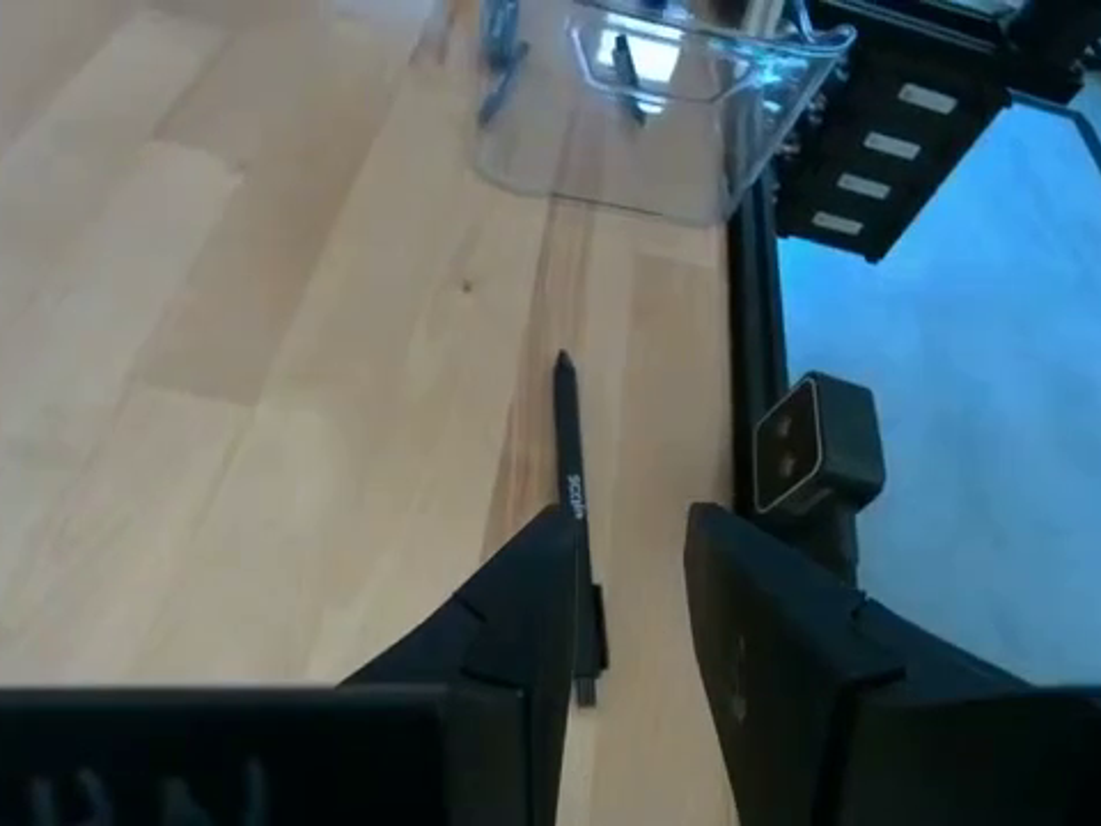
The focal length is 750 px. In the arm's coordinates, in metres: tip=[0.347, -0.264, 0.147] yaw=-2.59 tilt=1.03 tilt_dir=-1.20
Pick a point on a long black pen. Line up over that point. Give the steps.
Long black pen: at (576, 492)
Going straight down, the gripper lands at: (454, 777)
Gap right in the image: about 0.038 m
Gap up in the image: about 0.101 m
Image right, in the arm's axes = (cos(yaw), sin(yaw)) = (cos(-2.59), sin(-2.59)) = (-0.852, -0.524)
Image up, in the arm's axes = (-sin(yaw), cos(yaw)) = (0.524, -0.852)
Move = gap right * image right + gap up * image up = 0.038 * (-0.852, -0.524) + 0.101 * (0.524, -0.852) = (0.021, -0.106) m
New position = tip + move = (0.347, -0.264) + (0.021, -0.106) = (0.368, -0.370) m
Distance to move = sqrt(0.021^2 + (-0.106)^2) = 0.108 m
Lined up to begin with (within 0.02 m)? 0.108 >= 0.02, so no
